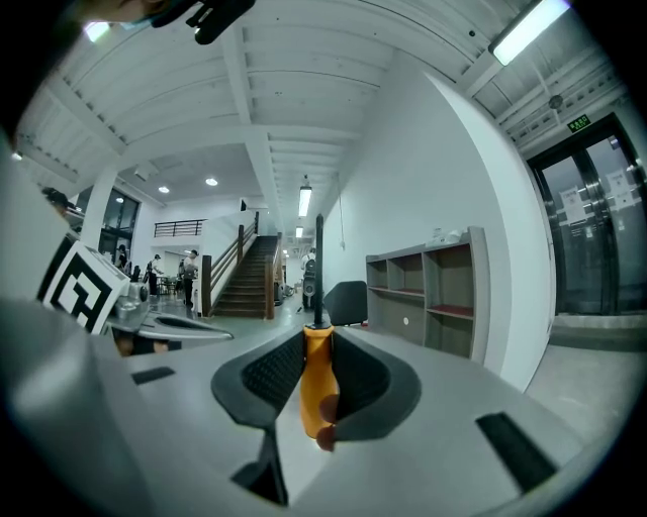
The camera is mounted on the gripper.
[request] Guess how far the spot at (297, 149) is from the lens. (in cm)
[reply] Its depth is about 185.3 cm.
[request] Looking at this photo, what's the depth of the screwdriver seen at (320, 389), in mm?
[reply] It's about 94 mm away.
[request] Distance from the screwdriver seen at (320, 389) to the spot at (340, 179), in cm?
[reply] approx 257.6 cm
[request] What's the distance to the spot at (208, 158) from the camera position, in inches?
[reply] Maybe 109.7 in.
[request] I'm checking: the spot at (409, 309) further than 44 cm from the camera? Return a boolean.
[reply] True
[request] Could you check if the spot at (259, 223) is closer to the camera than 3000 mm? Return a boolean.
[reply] False
